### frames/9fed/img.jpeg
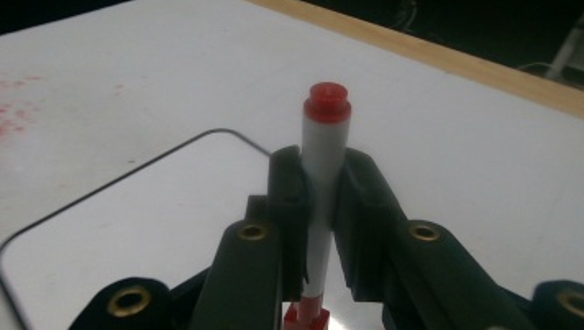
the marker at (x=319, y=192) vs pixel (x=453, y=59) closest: The marker at (x=319, y=192)
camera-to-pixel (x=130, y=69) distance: 13.1 in
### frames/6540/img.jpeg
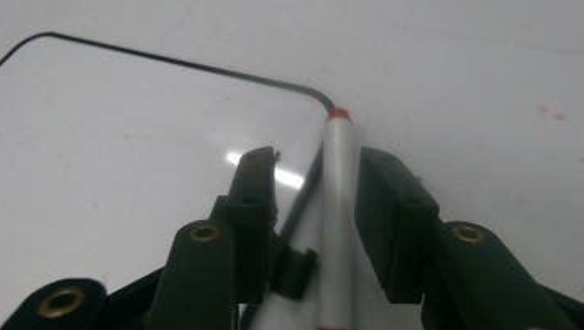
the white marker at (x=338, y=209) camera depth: 4.3 in
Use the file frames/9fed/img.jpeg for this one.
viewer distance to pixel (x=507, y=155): 10.1 in
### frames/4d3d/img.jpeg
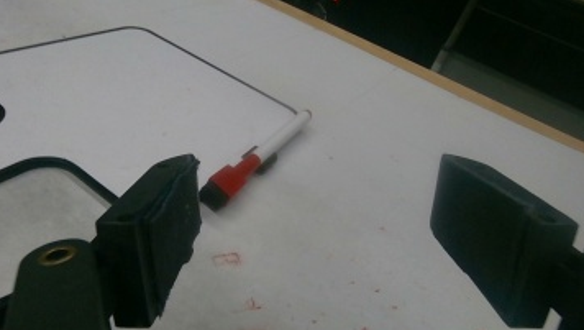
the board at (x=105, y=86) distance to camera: 10.4 in
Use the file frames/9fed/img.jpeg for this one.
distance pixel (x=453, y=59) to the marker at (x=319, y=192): 14.7 in
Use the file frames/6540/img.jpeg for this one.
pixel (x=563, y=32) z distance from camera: 6.0 in
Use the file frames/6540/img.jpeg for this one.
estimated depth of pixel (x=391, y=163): 3.6 in
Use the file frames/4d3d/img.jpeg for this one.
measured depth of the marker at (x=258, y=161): 9.2 in
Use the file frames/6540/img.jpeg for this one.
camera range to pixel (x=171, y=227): 5.2 in
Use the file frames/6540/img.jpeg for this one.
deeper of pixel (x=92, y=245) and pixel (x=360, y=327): Pixel (x=92, y=245)
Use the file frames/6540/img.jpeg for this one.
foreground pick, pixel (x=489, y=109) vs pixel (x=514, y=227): Pixel (x=514, y=227)
